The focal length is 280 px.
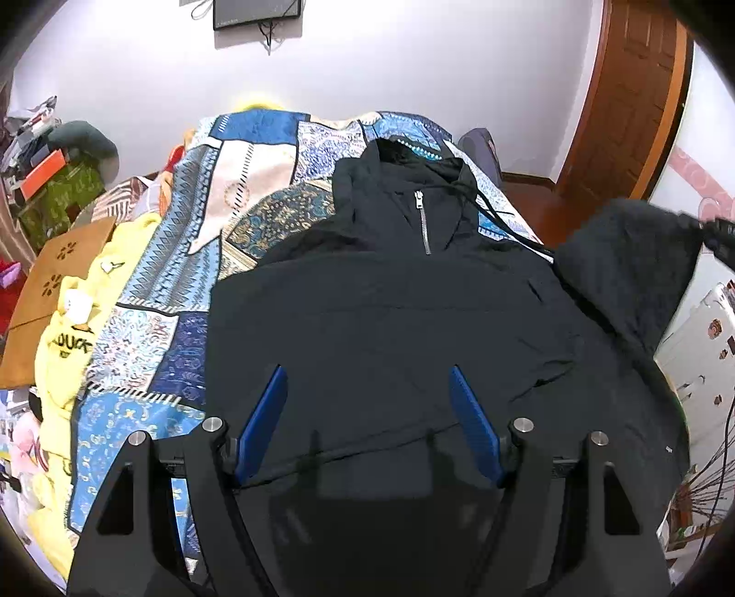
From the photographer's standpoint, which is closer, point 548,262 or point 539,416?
point 539,416

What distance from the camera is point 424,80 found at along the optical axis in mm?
1127

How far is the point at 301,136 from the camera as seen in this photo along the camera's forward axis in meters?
0.572

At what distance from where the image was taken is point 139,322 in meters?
0.300

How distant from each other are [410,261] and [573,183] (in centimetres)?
207.1

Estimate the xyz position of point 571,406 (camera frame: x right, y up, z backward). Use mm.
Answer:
(193, -105, -200)

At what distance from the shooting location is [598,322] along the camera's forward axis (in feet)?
0.943

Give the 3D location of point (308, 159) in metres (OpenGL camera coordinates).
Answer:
(-0.127, 0.294, -0.548)

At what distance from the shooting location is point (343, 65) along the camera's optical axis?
1006mm

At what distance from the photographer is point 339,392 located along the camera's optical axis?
21.2 cm

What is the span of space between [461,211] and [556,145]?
6.565 feet

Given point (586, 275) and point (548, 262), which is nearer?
point (586, 275)

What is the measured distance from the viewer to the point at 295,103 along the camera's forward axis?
1109 millimetres

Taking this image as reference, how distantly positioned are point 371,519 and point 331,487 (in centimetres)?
3.5

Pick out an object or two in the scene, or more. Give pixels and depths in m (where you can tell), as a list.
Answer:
- wooden door (634,92)
- blue patchwork cover (239,230): 0.396 m
- large black hooded pullover (391,322): 0.261 m

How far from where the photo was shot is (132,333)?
0.287 m

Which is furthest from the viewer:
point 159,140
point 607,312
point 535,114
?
point 535,114

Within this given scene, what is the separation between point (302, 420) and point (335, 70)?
1.431m
